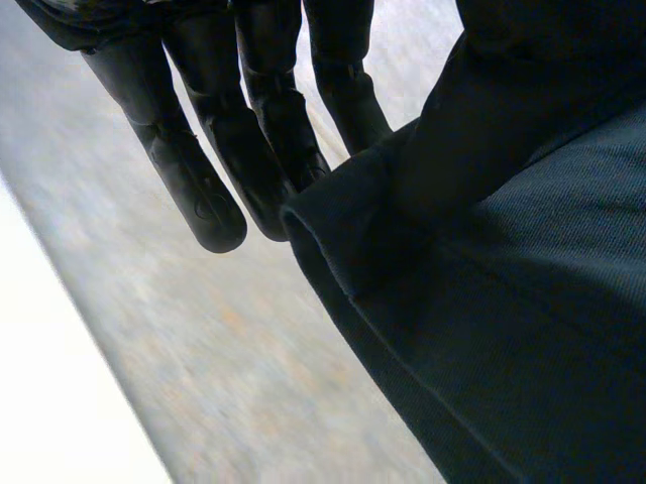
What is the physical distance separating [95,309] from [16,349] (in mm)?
127

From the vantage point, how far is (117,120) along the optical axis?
31.08 inches

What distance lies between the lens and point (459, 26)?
0.819 meters

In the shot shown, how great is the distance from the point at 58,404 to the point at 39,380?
0.050m

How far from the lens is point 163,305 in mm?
712

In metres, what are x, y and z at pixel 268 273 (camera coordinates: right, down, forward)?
(-0.099, 0.051, 0.714)

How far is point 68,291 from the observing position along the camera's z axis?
732mm

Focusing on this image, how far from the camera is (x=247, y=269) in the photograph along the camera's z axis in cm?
71.8

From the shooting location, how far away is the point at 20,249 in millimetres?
731

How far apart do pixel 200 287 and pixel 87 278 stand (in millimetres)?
218

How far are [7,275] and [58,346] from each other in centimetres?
15.8

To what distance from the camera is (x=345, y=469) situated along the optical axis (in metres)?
0.638

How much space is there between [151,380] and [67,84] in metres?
0.629

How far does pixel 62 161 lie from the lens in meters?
0.782

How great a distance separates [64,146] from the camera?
78.7 centimetres

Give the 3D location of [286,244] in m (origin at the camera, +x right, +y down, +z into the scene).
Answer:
(-0.068, -0.002, 0.721)

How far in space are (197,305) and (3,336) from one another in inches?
11.90

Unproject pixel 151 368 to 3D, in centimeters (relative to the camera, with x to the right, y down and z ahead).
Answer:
(-30.1, 21.6, 69.0)
